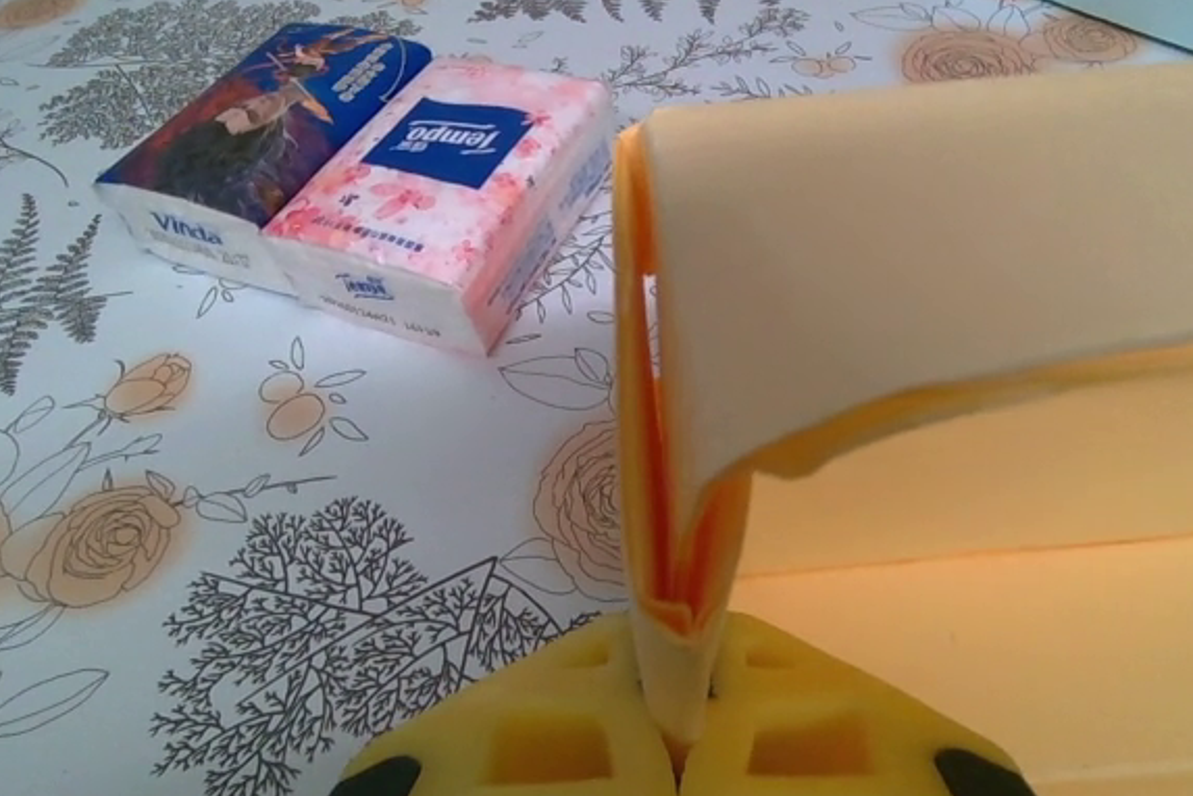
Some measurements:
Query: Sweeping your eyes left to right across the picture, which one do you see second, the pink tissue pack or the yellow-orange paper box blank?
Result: The yellow-orange paper box blank
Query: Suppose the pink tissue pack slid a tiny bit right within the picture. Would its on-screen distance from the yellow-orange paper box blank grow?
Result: No
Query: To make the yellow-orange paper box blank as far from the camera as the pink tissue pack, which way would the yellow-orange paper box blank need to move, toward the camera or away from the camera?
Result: Away from the camera
